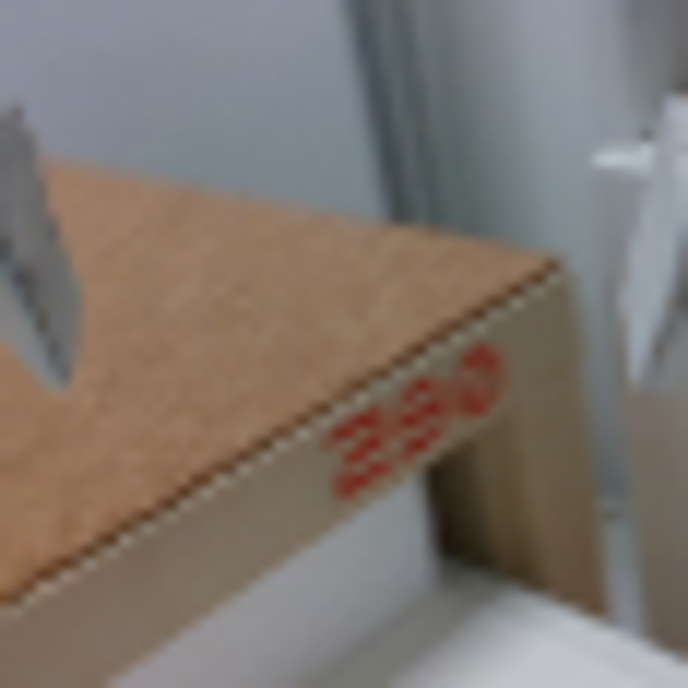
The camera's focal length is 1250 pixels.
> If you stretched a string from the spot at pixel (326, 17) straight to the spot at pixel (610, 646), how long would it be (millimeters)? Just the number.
404
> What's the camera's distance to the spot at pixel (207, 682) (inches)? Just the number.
15.3
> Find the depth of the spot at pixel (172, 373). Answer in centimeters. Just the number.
40.0
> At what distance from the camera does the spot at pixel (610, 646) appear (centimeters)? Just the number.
41.3
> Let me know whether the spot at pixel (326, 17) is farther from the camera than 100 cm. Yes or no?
no
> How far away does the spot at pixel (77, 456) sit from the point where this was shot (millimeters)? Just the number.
361
